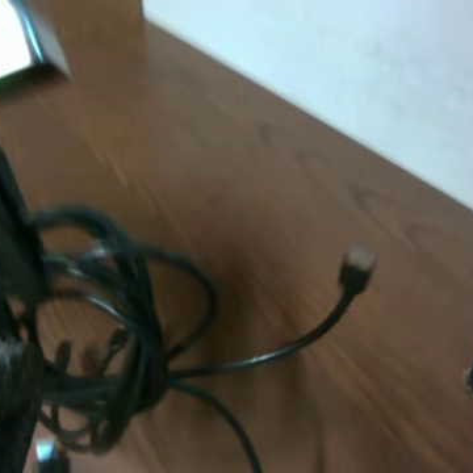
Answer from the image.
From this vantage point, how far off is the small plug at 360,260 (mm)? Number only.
519

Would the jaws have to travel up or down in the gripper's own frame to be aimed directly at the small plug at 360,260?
down

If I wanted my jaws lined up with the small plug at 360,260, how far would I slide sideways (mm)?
right: 132

